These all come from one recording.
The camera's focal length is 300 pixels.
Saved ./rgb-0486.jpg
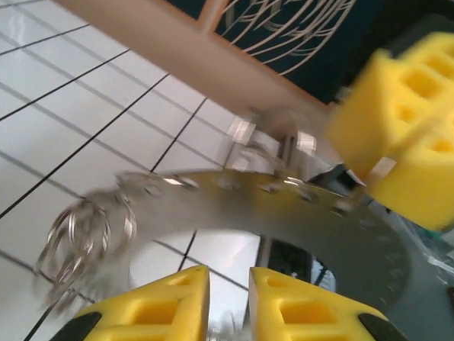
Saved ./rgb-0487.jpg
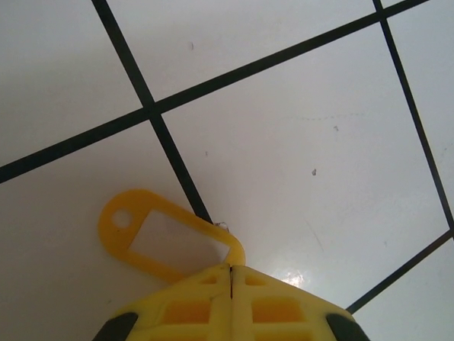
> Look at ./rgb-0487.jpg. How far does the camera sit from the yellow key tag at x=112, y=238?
I'd estimate 9.0 cm.
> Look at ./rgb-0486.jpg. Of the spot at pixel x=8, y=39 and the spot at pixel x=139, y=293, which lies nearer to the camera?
Going with the spot at pixel x=139, y=293.
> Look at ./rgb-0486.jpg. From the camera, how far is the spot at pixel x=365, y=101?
Depth: 9.0 cm.
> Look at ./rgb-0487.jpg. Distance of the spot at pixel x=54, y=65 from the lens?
Somewhere near 8.4 cm.
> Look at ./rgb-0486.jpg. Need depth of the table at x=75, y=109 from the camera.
It's about 47.0 cm away.
